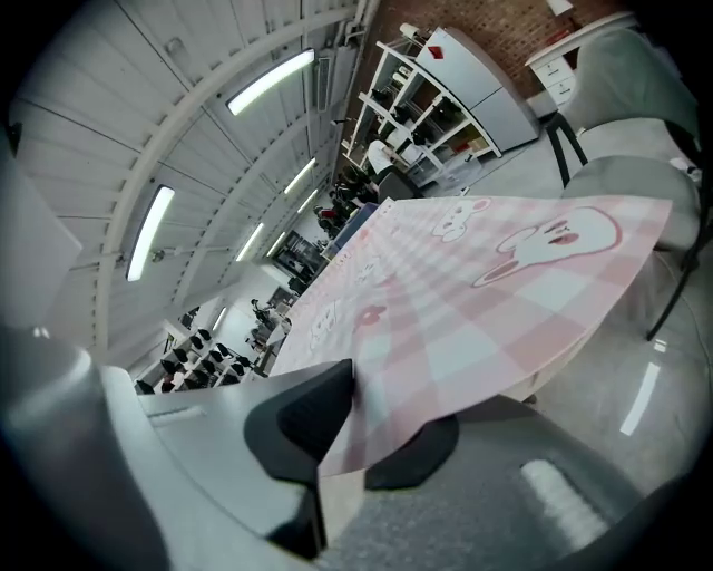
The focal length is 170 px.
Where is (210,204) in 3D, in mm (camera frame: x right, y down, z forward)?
(-2490, -1280, 2179)

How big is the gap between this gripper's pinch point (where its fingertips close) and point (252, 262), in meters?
6.53

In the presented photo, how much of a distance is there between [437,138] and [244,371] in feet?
16.51

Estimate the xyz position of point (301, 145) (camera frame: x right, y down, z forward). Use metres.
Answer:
(-1.336, -3.258, 3.334)

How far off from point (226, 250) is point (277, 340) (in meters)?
2.96

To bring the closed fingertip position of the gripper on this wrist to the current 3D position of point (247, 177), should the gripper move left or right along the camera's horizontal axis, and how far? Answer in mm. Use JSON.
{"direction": "left", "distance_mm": 2028}

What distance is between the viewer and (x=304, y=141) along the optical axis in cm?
328.0

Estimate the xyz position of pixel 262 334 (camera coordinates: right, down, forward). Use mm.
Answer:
(-3316, 1909, 5330)

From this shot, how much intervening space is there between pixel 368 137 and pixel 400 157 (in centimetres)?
138.5

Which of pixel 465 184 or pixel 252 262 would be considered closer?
pixel 465 184

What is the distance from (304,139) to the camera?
127.57 inches

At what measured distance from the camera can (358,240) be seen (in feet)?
2.12

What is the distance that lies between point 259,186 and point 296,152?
129.2 centimetres

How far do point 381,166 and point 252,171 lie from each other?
236.4 cm

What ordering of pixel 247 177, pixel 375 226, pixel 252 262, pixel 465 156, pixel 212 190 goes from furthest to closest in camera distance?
pixel 252 262 → pixel 247 177 → pixel 212 190 → pixel 465 156 → pixel 375 226

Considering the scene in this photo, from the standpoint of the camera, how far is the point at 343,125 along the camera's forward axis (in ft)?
11.16

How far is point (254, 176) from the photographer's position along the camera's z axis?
8.636 ft

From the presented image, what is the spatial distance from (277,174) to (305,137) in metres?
1.12

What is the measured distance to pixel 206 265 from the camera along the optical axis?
3.18 metres

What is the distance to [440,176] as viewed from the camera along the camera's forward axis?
2112mm

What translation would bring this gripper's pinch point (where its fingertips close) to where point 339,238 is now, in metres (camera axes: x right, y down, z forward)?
(-0.175, -0.495, 1.635)

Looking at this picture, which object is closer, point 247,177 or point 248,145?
point 248,145

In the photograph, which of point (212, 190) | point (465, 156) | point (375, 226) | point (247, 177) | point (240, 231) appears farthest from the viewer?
point (240, 231)

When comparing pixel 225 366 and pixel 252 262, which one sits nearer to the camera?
pixel 225 366

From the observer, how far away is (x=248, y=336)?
545.0cm

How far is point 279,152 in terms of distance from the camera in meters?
2.86

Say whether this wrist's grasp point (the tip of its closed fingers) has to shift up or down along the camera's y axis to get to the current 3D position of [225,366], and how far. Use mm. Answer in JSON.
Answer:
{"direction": "down", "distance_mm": 1396}
